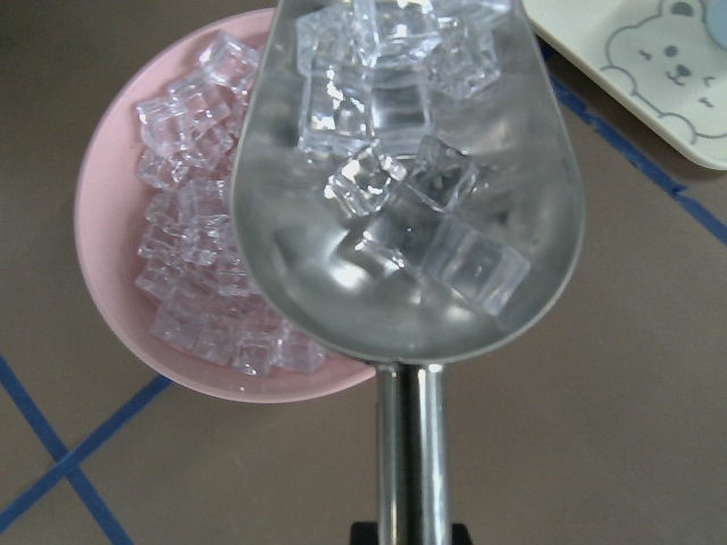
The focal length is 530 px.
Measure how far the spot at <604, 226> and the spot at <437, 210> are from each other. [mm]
Around 225 mm.

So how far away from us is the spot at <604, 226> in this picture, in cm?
About 33.5 cm from the camera.

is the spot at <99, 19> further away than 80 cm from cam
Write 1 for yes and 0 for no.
0

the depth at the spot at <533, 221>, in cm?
It's 15.4 cm away.

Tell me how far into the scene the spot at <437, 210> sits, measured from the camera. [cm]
Approximately 15.3 cm.

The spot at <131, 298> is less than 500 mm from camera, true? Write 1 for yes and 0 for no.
1

